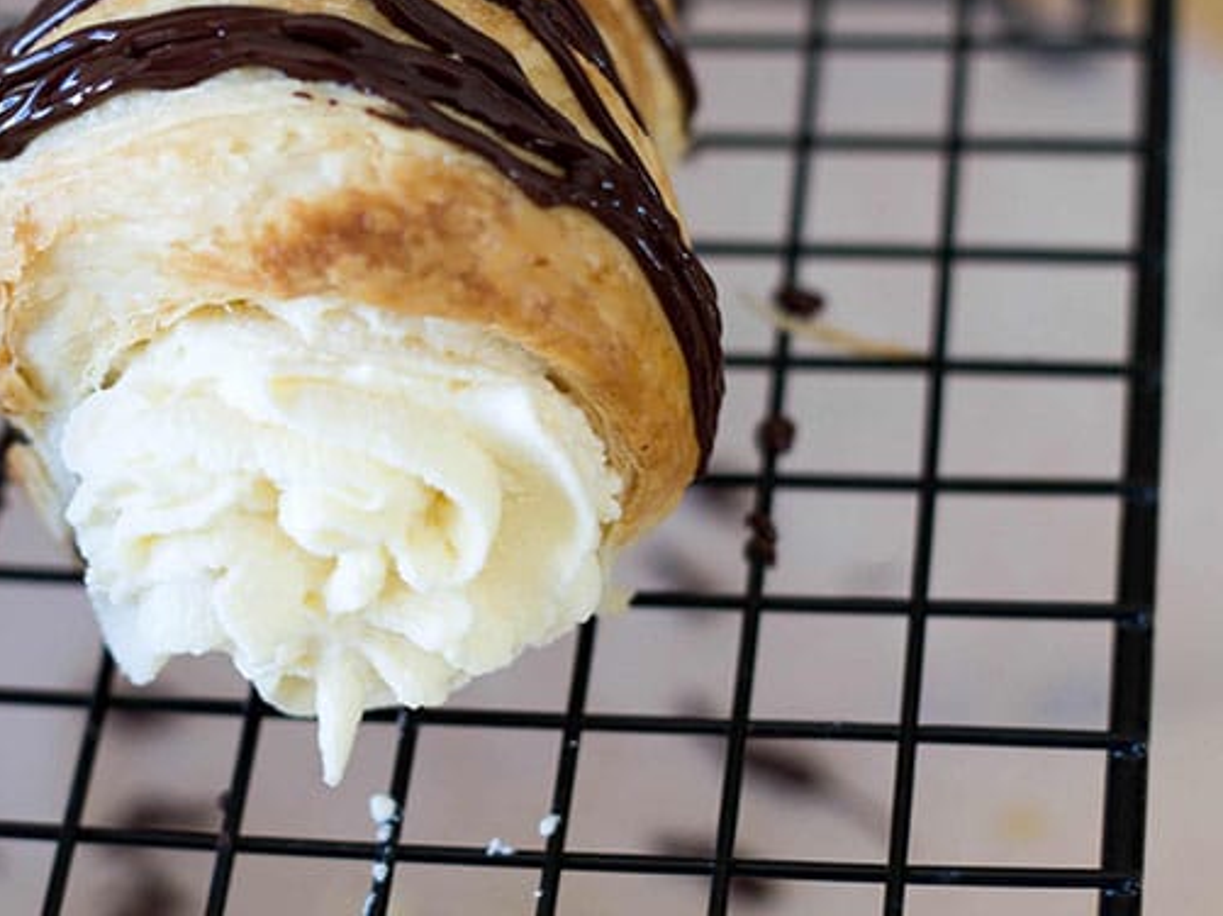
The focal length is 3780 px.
Comparing how far point (15, 144) and point (878, 193) are from the camera, the farther is point (878, 193).
The image puts point (568, 293) at a depth of 264 mm.
Taking depth into account, point (878, 193) and the whipped cream filling seen at (334, 505) are 105 mm apart.
When the whipped cream filling and point (822, 405) are compared by camera distance, the farther is point (822, 405).
The estimated distance from point (568, 293) to point (15, 144) is 42 mm.
